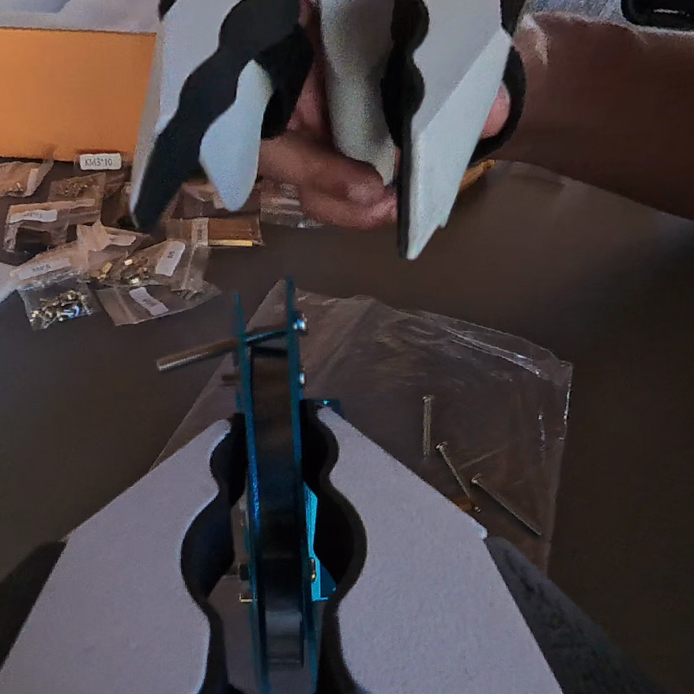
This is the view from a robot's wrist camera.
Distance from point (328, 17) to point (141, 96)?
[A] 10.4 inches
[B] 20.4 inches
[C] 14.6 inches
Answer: [A] 10.4 inches
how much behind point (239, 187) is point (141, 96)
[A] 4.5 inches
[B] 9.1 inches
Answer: [B] 9.1 inches
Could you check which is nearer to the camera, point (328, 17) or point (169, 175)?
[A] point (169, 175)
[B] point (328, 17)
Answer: [A] point (169, 175)
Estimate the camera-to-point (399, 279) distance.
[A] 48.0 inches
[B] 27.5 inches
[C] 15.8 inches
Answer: [C] 15.8 inches
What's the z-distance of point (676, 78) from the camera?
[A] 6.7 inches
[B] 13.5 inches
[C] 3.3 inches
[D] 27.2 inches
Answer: [B] 13.5 inches
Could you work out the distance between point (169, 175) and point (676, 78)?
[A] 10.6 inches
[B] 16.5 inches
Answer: [A] 10.6 inches
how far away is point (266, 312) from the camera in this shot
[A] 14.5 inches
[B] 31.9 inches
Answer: [A] 14.5 inches
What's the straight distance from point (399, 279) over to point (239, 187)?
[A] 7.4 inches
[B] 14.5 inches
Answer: [A] 7.4 inches
